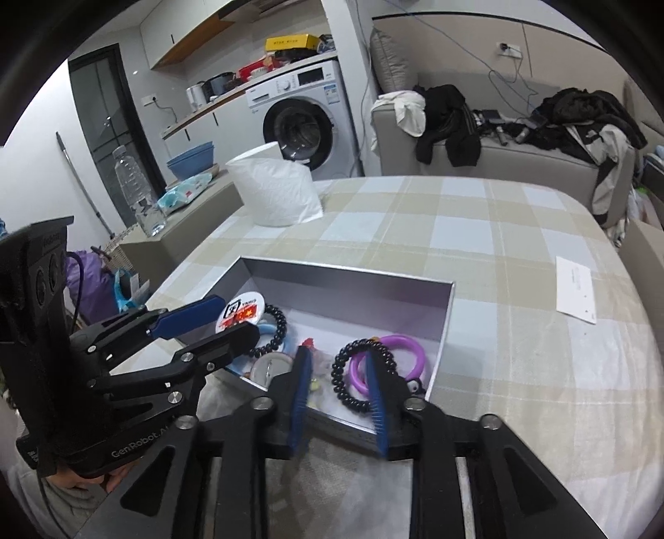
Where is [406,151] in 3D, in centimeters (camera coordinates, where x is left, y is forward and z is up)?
(-29.1, 97.4, 59.7)

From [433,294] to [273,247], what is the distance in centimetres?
25.2

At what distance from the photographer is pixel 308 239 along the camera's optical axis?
339mm

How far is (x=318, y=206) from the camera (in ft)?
1.28

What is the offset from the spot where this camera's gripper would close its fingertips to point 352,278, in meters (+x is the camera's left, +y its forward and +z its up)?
(-0.008, 0.048, 0.043)

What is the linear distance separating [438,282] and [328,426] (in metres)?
0.11

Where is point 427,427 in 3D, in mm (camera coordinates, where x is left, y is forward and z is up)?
(-26, 65, -41)

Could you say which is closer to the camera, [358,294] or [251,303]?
[251,303]

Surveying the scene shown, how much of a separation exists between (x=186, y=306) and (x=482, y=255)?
0.28m

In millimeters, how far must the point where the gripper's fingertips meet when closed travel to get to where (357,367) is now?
46

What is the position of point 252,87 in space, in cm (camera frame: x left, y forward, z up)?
(53.7, 113.5, 122.8)

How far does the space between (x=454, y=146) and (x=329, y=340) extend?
1.04m

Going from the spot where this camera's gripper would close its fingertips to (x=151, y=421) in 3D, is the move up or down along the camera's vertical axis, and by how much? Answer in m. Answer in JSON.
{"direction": "down", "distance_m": 0.017}

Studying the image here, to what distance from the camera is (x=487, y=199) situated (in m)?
0.33

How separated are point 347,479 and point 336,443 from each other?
0.03 metres

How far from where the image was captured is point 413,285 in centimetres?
15.8

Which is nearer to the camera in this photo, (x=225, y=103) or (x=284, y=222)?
(x=284, y=222)

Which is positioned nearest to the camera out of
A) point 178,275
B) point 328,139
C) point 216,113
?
point 178,275

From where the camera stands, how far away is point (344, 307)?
0.20 metres

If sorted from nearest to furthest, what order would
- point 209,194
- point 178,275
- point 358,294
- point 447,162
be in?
point 358,294, point 178,275, point 209,194, point 447,162

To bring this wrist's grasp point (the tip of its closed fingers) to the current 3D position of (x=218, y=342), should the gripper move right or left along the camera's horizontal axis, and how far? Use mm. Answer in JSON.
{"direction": "left", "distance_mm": 67}

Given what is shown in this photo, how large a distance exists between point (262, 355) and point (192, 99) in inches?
82.06

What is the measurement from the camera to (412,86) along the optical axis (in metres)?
1.04

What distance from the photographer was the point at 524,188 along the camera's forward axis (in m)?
0.34

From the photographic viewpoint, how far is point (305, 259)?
307 mm

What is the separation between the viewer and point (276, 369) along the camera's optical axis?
185 mm

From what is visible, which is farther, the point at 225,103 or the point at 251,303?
the point at 225,103
